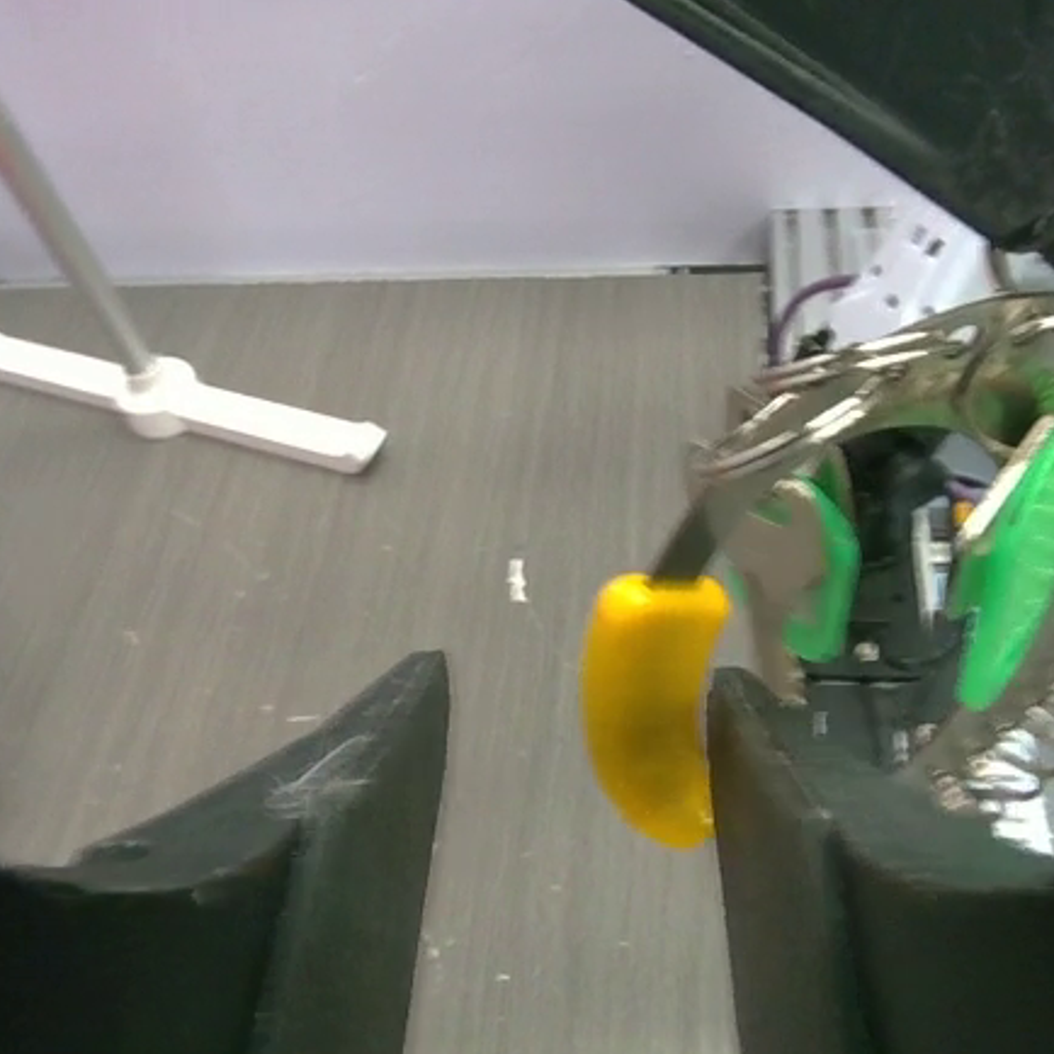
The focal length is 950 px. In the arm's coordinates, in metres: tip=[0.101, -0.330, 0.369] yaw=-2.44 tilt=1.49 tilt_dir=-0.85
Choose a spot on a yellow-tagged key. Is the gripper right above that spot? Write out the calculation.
Yellow-tagged key: pixel (649, 644)
Where the gripper would land: (675, 1038)
Error right in the picture: about 0.013 m, ignoring height (the point only appears left of the landing spot because of the viewpoint)
Error up in the picture: about -0.007 m, ignoring height (the point only appears above the landing spot because of the viewpoint)
Picture right, in the arm's axes = (cos(yaw), sin(yaw)) = (cos(-2.44), sin(-2.44)) = (-0.764, -0.645)
Picture up, in the arm's axes = (-sin(yaw), cos(yaw)) = (0.645, -0.764)
Move = error right * picture right + error up * picture up = 0.013 * (-0.764, -0.645) + (-0.007) * (0.645, -0.764) = (-0.014, -0.003) m
New position = tip + move = (0.101, -0.330) + (-0.014, -0.003) = (0.087, -0.333) m
Distance to move = sqrt((-0.014)^2 + (-0.003)^2) = 0.014 m
Lined up (within 0.02 m)? 0.014 < 0.02, so yes
